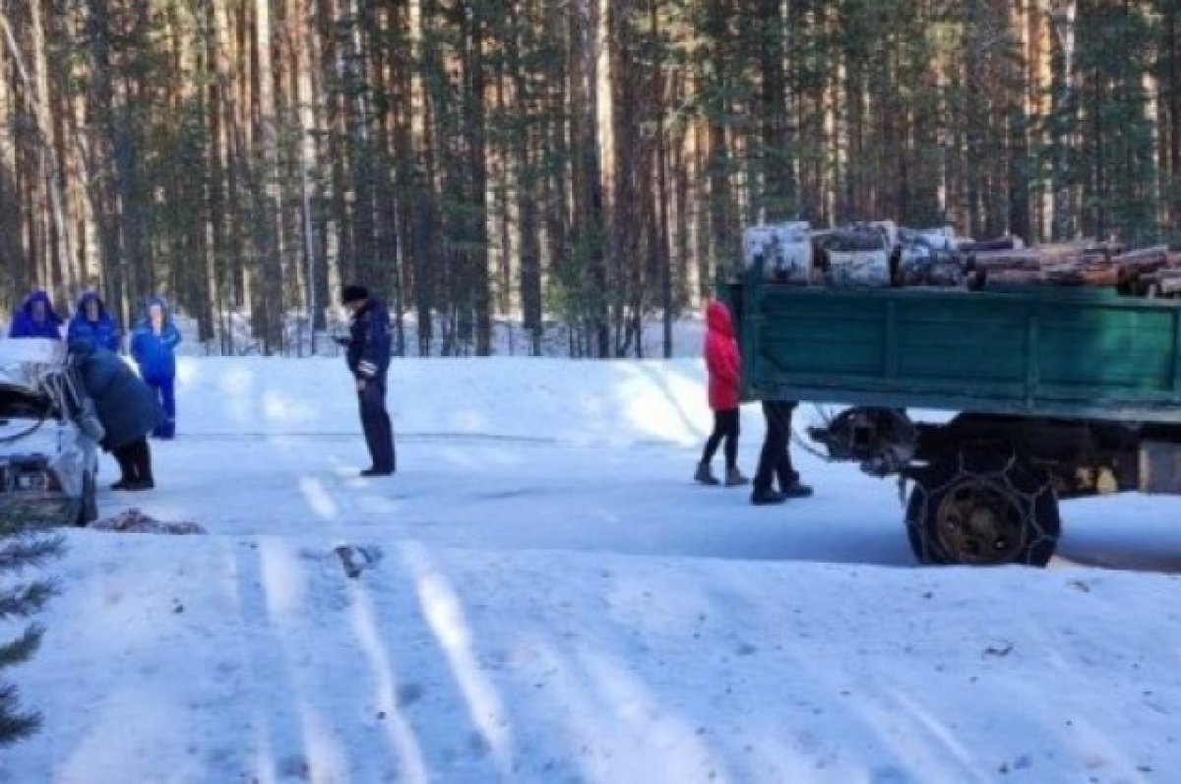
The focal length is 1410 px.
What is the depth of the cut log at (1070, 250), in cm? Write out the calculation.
Edges: (1037, 252), (1096, 244)
Physical size ≈ 35.1 cm
Apparent size = √((1096 − 1037)² + (252 − 244)²) = 60 px
Depth = focal length × physical size / apparent size = 1410 × 35.1 / 60 = 824.9 cm
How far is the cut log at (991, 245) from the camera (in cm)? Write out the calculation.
Edges: (960, 247), (1021, 241)
Physical size ≈ 38.9 cm
Apparent size = √((1021 − 960)² + (247 − 241)²) = 61 px
Depth = focal length × physical size / apparent size = 1410 × 38.9 / 61 = 899.2 cm
